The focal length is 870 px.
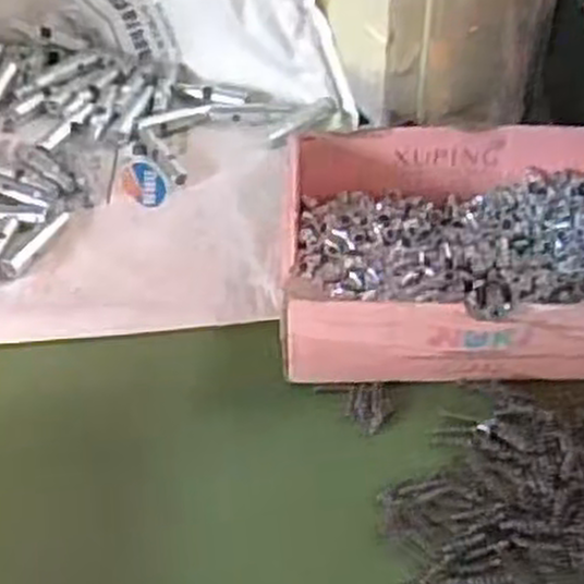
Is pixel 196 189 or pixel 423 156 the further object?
pixel 196 189

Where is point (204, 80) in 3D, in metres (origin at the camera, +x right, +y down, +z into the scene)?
(-0.059, -0.141, 0.595)

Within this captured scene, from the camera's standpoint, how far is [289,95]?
57.3 cm

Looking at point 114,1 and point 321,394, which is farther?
point 114,1

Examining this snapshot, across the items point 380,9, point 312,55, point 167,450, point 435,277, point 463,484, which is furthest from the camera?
point 312,55

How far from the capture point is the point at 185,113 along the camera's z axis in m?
0.560

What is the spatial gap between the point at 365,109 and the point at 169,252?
0.517 ft

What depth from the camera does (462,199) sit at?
0.481 m

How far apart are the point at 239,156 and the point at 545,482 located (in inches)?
11.11

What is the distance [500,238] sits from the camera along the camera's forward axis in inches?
18.00

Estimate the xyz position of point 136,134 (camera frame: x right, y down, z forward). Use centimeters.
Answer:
(-9.6, -9.7, 54.8)

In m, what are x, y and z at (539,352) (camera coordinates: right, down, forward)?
(0.110, 0.027, 0.381)

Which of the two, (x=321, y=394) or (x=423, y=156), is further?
(x=423, y=156)

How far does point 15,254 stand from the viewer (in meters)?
0.473

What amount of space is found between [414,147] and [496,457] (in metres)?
0.182

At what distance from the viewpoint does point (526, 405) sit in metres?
0.383

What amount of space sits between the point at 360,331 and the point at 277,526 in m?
0.091

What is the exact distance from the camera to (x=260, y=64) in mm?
571

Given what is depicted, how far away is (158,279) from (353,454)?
157 mm

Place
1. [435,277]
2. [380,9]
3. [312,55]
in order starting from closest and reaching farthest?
[435,277], [380,9], [312,55]

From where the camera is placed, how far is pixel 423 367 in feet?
1.282

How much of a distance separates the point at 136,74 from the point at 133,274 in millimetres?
177

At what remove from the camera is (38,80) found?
57.6 cm
